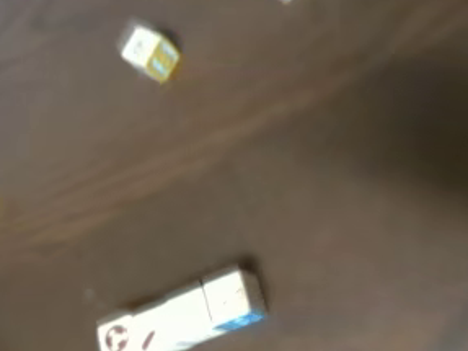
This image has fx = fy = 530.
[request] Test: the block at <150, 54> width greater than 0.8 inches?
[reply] Yes.
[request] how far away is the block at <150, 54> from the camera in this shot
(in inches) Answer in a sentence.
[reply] That's 16.6 inches.
